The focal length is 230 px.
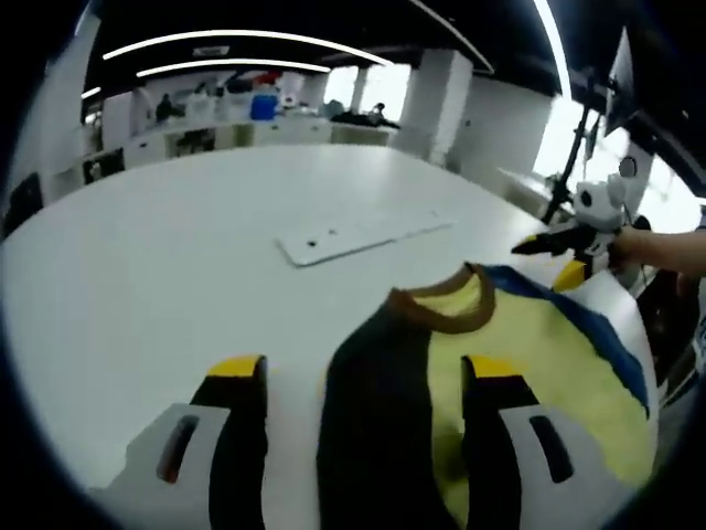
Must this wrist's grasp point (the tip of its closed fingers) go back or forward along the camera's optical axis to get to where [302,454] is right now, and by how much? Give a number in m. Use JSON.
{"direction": "back", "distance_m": 0.030}

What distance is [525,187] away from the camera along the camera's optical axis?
5.122 feet

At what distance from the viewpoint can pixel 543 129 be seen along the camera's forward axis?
2.723 meters

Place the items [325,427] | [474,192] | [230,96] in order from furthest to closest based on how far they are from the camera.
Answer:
1. [230,96]
2. [474,192]
3. [325,427]

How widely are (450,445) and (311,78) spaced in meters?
7.231

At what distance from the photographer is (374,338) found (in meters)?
0.160

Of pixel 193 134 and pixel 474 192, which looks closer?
pixel 474 192

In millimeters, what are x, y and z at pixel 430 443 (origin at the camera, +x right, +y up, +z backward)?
(40, -106, -101)

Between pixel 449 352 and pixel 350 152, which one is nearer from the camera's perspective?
pixel 449 352

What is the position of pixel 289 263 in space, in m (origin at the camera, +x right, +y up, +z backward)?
(-0.070, -0.002, -0.221)

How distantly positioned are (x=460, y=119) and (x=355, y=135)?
255.2cm

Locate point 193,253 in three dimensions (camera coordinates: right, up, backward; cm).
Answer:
(-17.9, 0.8, -20.2)

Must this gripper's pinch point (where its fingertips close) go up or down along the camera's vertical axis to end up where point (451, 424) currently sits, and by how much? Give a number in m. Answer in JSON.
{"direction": "down", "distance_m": 0.052}

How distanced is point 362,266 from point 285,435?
17.2 centimetres

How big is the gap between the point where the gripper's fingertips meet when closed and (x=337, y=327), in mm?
50

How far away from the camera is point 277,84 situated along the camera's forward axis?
4.350m

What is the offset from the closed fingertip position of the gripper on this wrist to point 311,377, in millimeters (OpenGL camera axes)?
(-30, -24, -10)

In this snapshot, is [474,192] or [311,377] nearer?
[311,377]

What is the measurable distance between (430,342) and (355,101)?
20.404 ft

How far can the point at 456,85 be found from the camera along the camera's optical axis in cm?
291.4

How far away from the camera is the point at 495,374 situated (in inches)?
3.29

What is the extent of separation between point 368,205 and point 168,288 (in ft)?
0.988

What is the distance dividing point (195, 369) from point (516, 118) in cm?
495.7

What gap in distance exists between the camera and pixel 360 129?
7.233 ft

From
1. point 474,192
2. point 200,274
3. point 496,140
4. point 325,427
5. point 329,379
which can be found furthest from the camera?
point 496,140

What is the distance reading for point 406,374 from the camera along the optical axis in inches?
5.43

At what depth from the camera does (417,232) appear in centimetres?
32.2
